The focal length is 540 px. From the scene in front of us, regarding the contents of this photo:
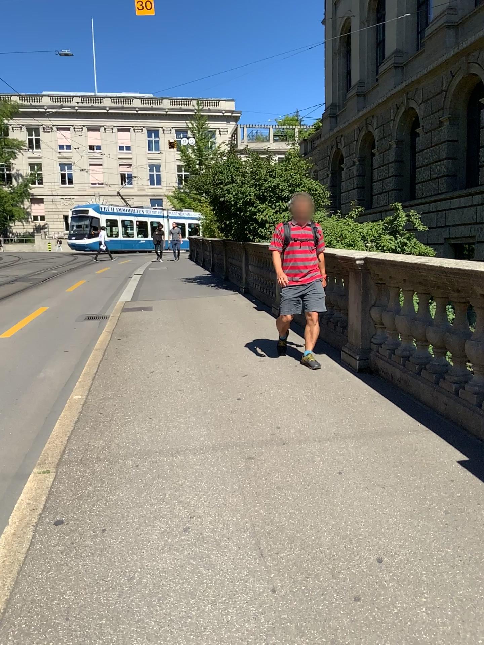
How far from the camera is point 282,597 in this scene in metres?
2.00

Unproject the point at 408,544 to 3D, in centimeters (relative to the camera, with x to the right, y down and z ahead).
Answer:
(71, 95, 229)

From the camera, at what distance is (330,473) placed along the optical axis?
2955 mm

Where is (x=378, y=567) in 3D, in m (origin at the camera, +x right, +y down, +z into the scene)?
(0.54, 0.99, 2.15)

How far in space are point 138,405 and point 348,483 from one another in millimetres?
1857

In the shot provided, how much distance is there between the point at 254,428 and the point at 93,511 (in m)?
1.33

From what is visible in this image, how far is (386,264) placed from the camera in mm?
4285

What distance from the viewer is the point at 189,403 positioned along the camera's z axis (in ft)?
13.7

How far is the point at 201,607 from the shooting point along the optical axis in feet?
6.49

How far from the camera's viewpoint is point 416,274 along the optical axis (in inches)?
157

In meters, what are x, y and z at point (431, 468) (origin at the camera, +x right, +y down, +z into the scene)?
(1.03, 0.81, 2.95)

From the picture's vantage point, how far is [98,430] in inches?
143

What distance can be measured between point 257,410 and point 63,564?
1.99 metres

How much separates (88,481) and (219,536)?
935 millimetres

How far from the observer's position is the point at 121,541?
93.8 inches

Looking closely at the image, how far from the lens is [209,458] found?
127 inches

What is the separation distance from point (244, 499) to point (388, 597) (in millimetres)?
924
